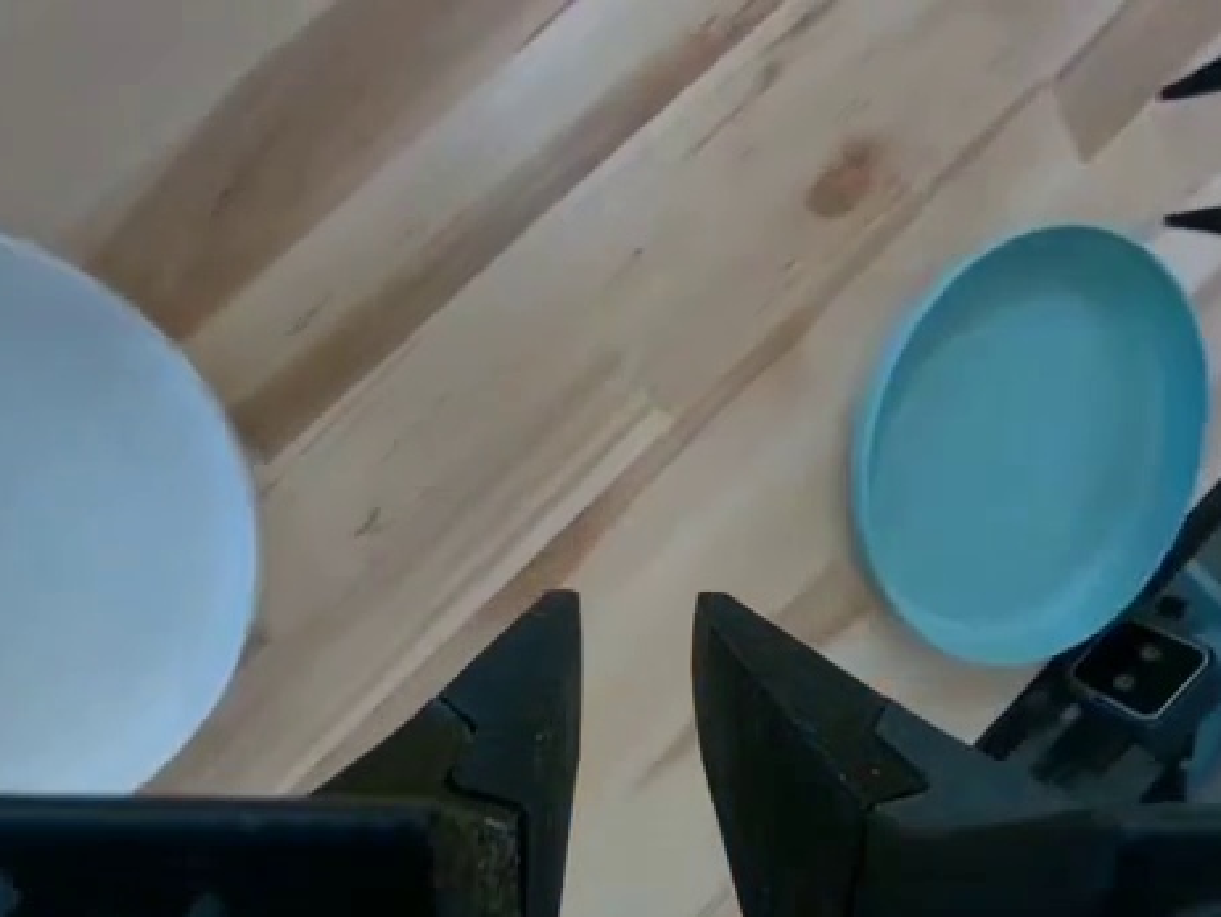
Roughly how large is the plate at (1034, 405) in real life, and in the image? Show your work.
Physical size ≈ 18.5 cm
Edge pixels: (932, 641), (1132, 241)
Apparent size = √((1132 - 932)² + (641 - 241)²) = 447 px
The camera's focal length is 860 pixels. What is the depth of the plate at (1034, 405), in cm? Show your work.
Distance = focal length · physical size / apparent size = 860 · 18.5 / 447 = 35.6 cm
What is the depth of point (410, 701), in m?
0.307
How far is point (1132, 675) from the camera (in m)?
0.383
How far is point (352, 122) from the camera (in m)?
0.262
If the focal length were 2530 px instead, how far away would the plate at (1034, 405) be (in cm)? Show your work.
Distance = focal length · physical size / apparent size = 2530 · 18.5 / 447 = 104.7 cm
